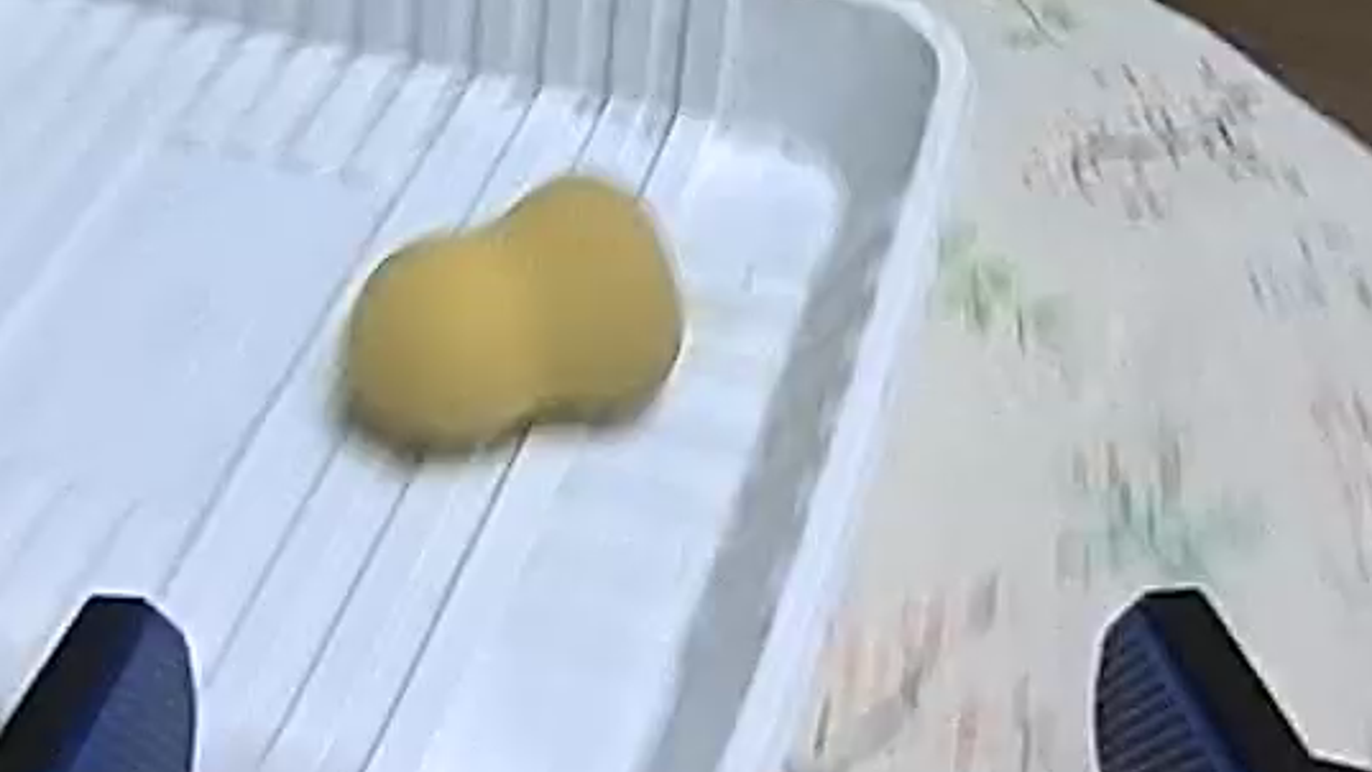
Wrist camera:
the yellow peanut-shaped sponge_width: 38mm
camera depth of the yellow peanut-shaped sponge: 268mm
